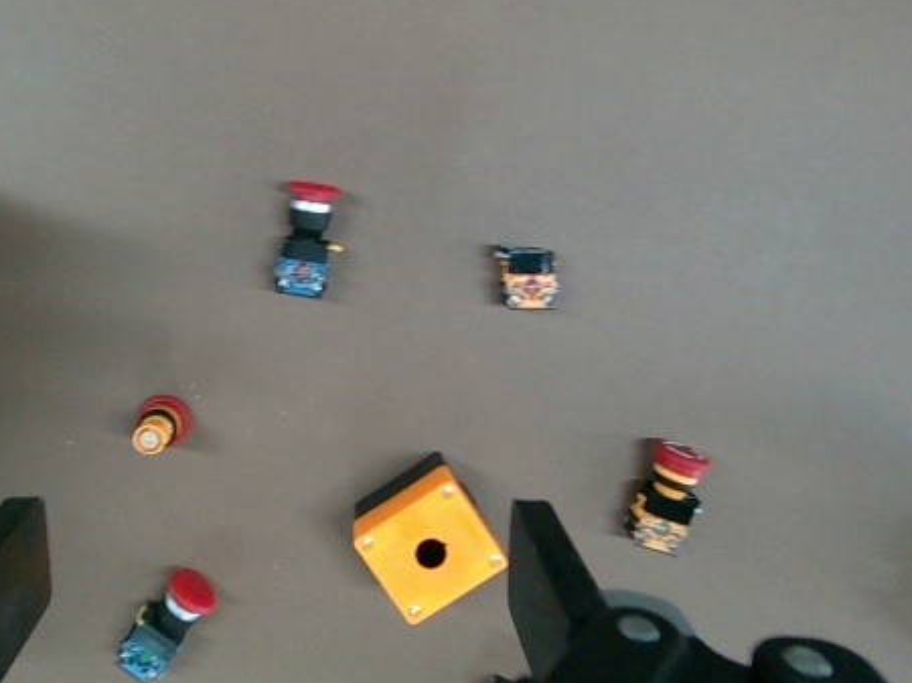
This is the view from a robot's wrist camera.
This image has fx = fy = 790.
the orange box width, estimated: 0.083 metres
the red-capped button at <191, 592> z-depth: 0.564 metres
